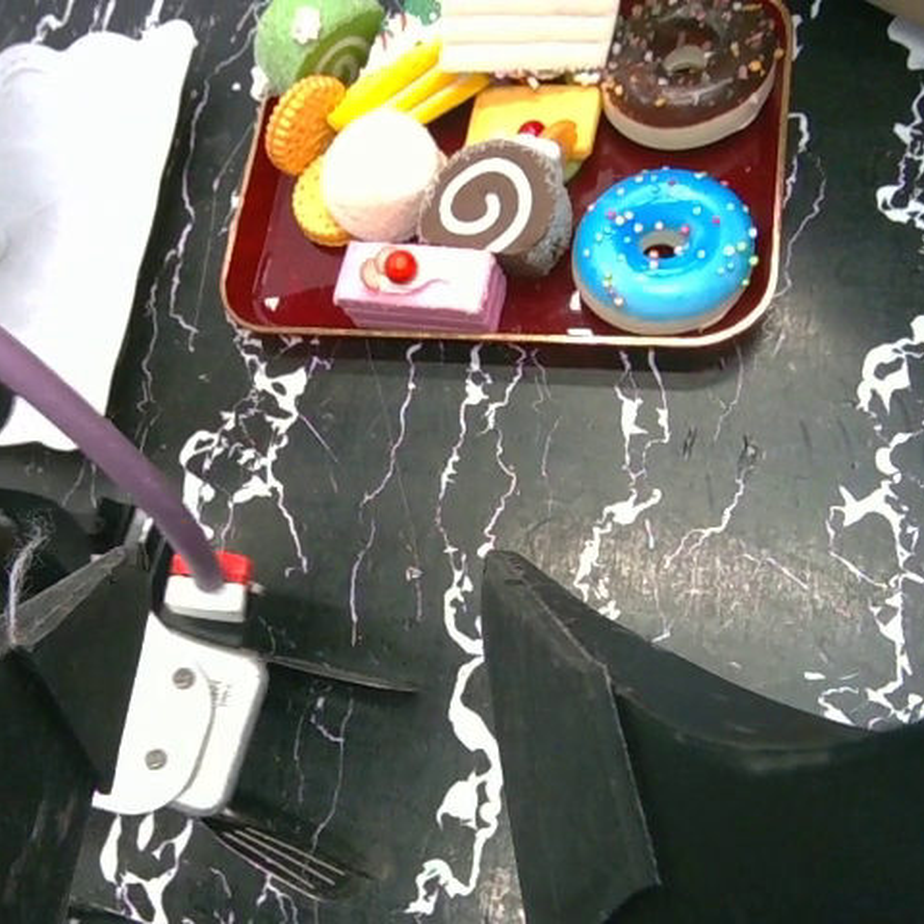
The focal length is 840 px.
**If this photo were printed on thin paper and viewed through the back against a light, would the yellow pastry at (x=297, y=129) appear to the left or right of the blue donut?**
right

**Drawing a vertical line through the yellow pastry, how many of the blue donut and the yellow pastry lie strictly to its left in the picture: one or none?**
none

